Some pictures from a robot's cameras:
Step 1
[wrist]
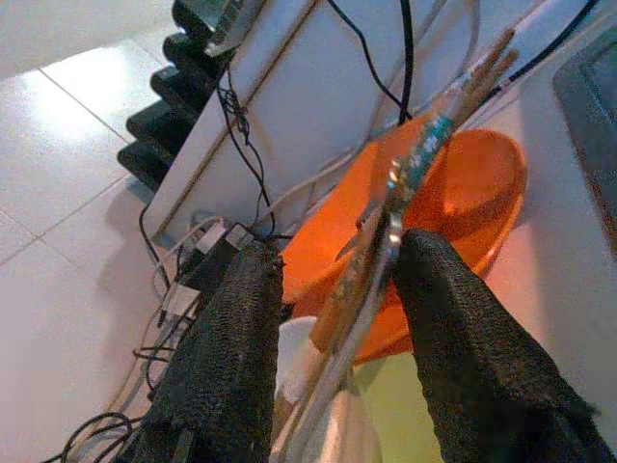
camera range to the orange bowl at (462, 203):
0.26 metres
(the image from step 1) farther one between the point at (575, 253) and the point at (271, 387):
the point at (575, 253)
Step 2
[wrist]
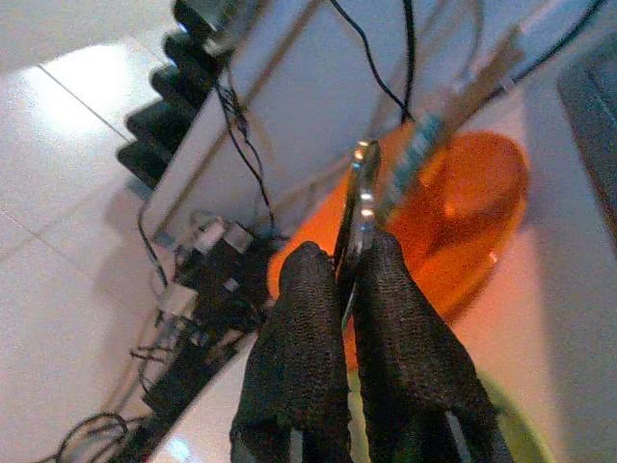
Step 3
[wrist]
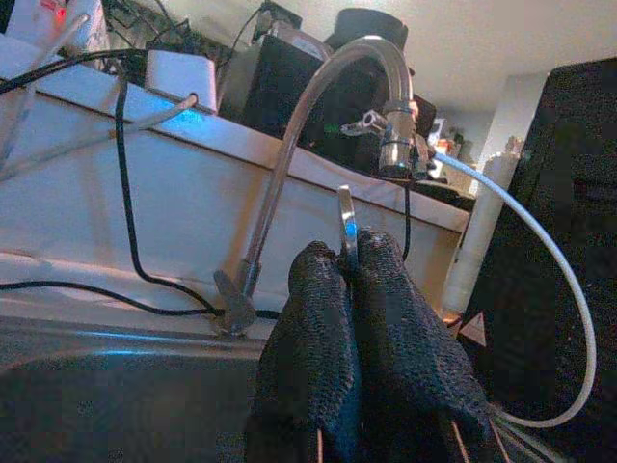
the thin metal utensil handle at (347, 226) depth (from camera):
0.09 metres
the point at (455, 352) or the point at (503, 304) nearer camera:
the point at (455, 352)
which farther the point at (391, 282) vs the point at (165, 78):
the point at (165, 78)
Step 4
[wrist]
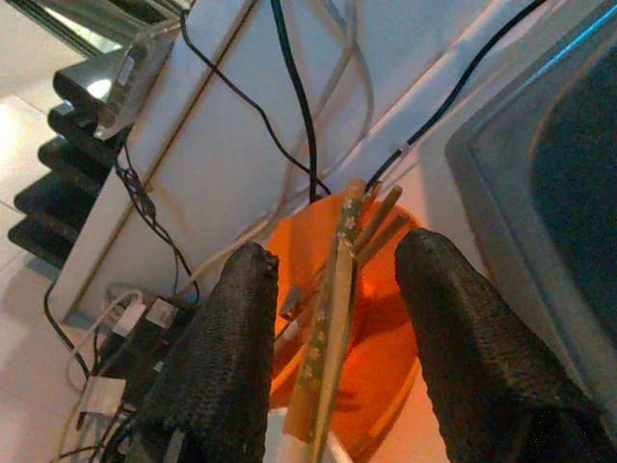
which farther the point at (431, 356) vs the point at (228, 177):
the point at (228, 177)
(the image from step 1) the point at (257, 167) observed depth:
0.53 metres
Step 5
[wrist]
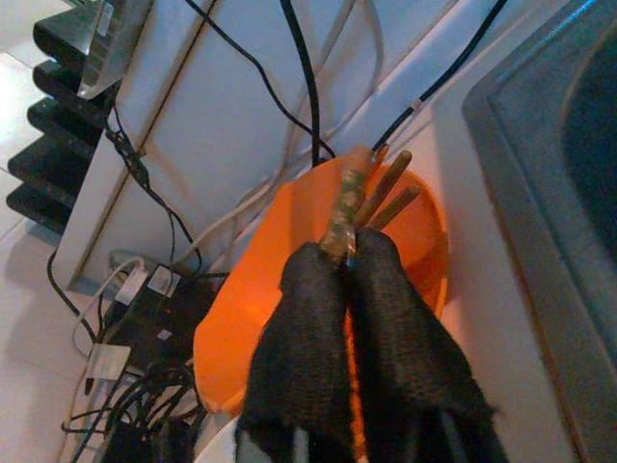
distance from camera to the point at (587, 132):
0.19 metres
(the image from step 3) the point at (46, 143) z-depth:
0.36 metres
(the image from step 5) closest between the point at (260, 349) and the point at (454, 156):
the point at (260, 349)
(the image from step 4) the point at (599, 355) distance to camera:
0.14 metres
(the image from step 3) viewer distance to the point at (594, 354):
0.33 metres
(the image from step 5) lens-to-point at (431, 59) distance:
0.32 metres
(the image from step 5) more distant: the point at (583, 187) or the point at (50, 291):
the point at (50, 291)
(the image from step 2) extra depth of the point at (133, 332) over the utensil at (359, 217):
0.53 metres
